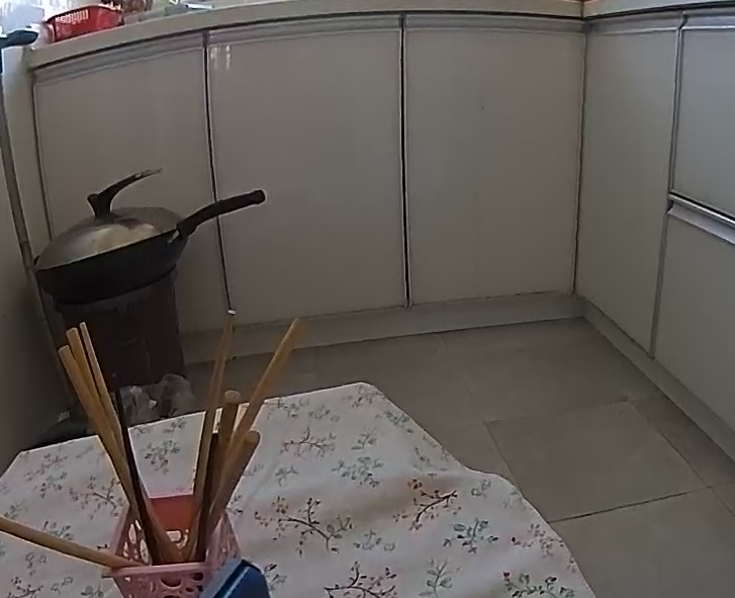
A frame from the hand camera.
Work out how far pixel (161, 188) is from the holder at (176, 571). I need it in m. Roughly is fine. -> 1.1
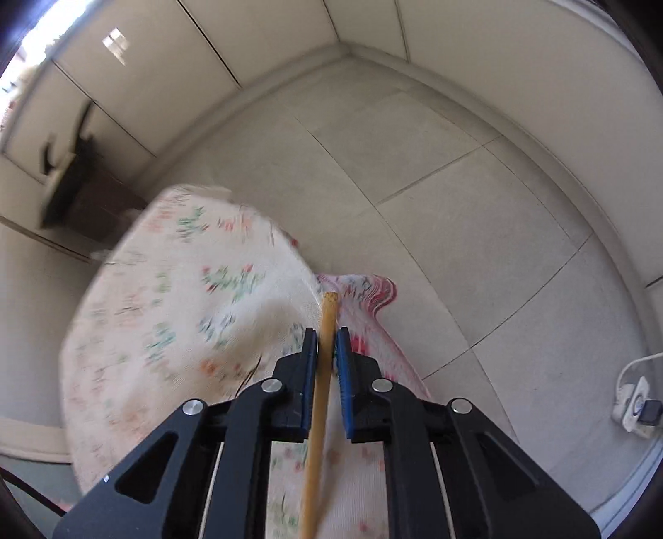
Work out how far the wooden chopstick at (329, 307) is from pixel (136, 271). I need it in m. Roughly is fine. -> 0.2
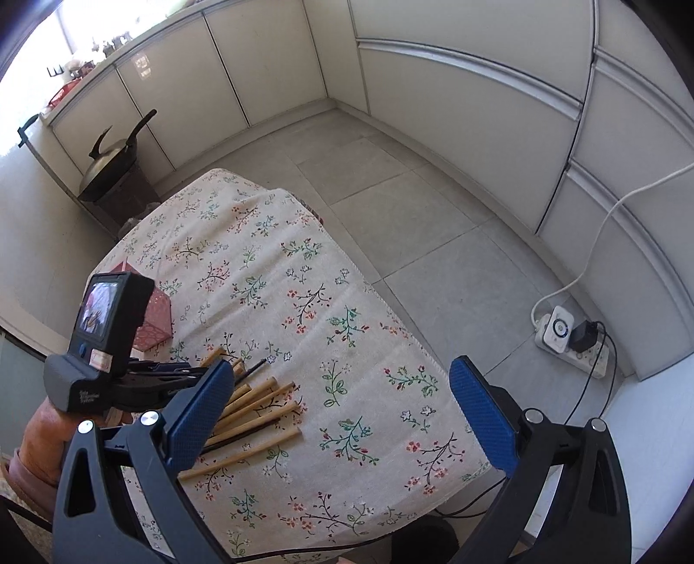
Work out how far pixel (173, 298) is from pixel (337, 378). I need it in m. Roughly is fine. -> 0.3
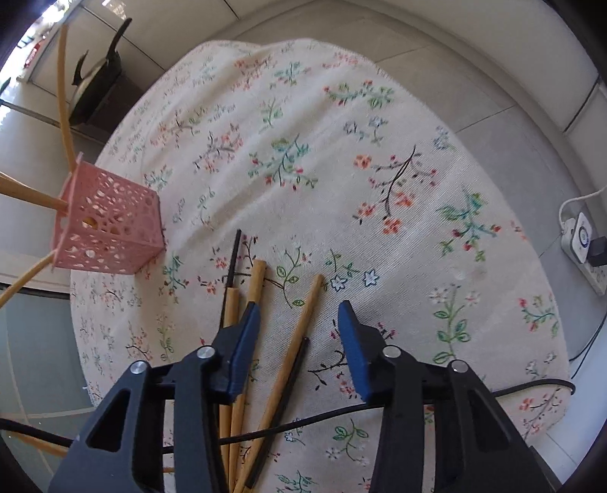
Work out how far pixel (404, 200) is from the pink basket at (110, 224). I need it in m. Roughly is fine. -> 0.2
